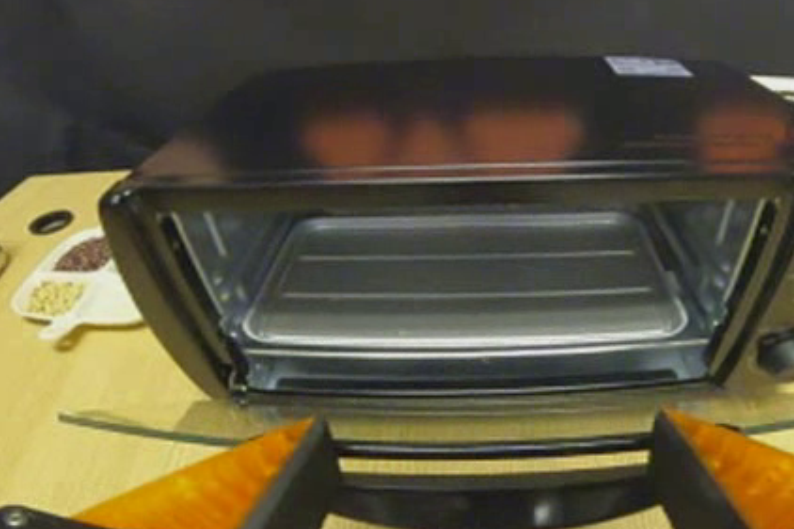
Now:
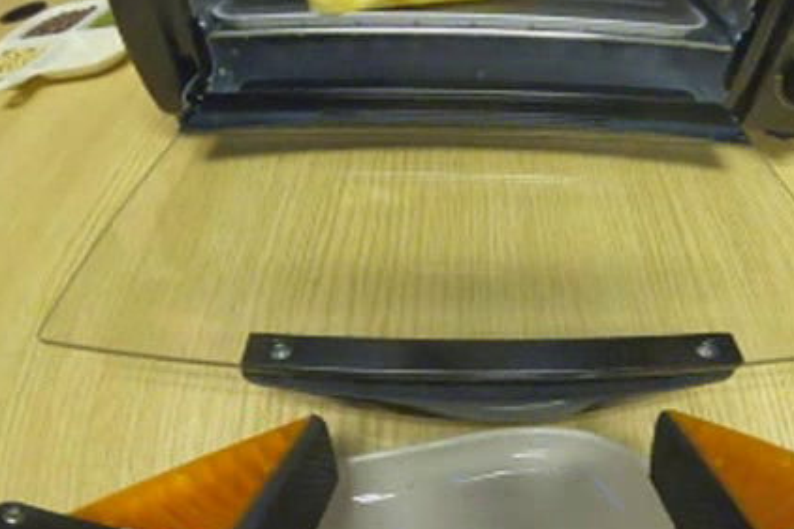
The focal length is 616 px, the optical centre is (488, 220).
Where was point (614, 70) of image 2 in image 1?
[604, 364]
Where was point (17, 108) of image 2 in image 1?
[69, 352]
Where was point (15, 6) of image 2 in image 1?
[45, 211]
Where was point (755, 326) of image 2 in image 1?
out of view
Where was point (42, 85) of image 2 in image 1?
[89, 330]
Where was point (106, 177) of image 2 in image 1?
[171, 438]
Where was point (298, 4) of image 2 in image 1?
[318, 312]
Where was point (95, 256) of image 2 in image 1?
hidden
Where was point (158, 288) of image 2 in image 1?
out of view
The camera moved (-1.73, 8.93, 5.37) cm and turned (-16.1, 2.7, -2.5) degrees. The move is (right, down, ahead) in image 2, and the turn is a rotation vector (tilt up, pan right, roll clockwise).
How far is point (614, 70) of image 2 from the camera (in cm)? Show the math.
In image 1: (604, 364)
Lens distortion: too large to triangulate
Depth ~ 31.2 cm
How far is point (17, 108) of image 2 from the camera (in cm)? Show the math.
In image 1: (69, 352)
Lens distortion: too large to triangulate
Depth ~ 33.1 cm
